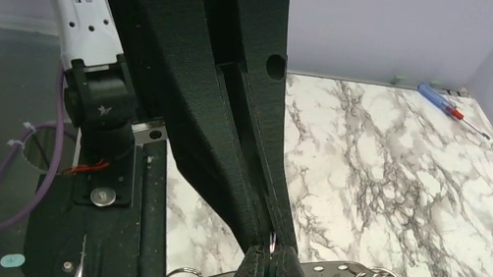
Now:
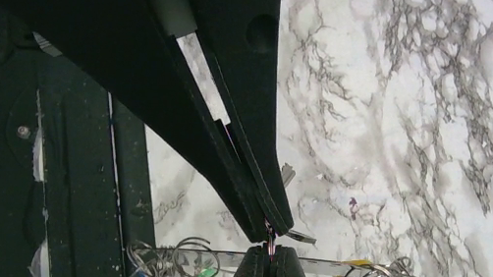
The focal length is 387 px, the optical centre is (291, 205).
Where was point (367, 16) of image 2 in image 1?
[342, 187]
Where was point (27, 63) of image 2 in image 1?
[80, 215]
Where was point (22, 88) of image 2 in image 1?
[72, 233]
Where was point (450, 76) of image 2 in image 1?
[410, 231]
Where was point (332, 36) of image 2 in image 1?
[316, 201]
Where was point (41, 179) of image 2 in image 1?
out of view
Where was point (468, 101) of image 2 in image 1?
[427, 250]
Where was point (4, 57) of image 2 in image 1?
[64, 210]
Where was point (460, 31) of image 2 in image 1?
[413, 199]
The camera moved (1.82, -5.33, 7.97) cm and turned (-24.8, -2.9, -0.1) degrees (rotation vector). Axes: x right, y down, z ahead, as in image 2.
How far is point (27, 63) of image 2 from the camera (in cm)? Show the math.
Match in image 1: (80, 215)
Lens distortion: too large to triangulate
Estimated depth ≈ 37.1 cm
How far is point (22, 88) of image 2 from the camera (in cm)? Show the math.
Match in image 1: (72, 233)
Lens distortion: too large to triangulate
Estimated depth ≈ 36.6 cm
